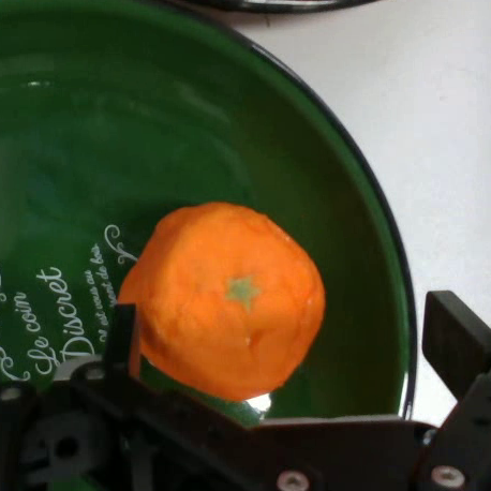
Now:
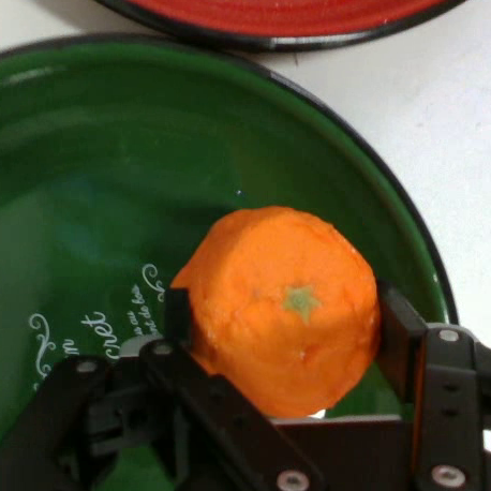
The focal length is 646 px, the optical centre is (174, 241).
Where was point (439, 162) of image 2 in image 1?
[403, 134]
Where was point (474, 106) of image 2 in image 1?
[439, 81]
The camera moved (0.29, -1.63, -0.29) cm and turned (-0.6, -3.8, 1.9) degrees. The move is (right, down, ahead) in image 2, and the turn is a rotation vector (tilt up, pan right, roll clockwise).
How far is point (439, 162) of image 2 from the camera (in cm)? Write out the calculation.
Same point in image 1: (403, 134)
Lens distortion: small
Corrected for the turn = (403, 134) rotated by (0.6, 3.8, -1.9) degrees = (449, 116)
Shift in y = 116 - 162 = -46 px
Pixels from centre = 116 - 241 = -125 px
Depth = (focal length × move down - pixels from centre × move ahead) / shift = (646 × (-1.63) - (-125) × (-0.29)) / (-46) = (-1052.98 - 36.25) / (-46) = -1089.23 / (-46) = 23.7 cm
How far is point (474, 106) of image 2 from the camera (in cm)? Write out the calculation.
Same point in image 1: (439, 81)
Lens distortion: small
Corrected for the turn = (439, 81) rotated by (0.6, 3.8, -1.9) degrees = (486, 59)
Shift in y = 59 - 106 = -47 px
Pixels from centre = 59 - 241 = -182 px
Depth = (focal length × move down - pixels from centre × move ahead) / shift = (646 × (-1.63) - (-182) × (-0.29)) / (-47) = (-1052.98 - 52.78) / (-47) = -1105.76 / (-47) = 23.5 cm
